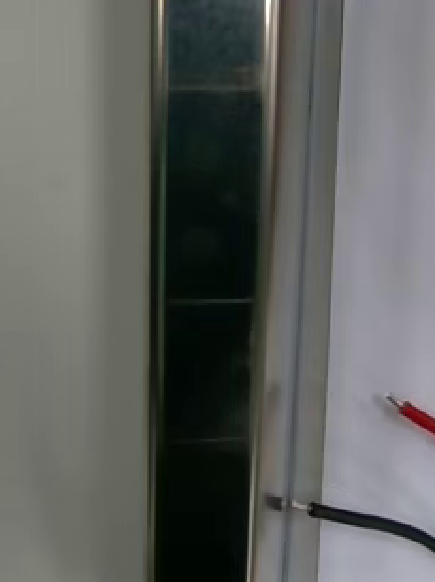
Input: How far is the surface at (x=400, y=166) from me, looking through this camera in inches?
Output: 3.8 in or so.
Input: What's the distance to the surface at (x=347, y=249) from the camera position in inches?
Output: It's 3.9 in away.
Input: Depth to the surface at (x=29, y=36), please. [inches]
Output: 3.9 in from the camera.
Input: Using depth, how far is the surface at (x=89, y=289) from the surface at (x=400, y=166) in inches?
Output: The distance is about 1.8 in.
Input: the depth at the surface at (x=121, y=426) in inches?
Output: Close to 4.3 in.
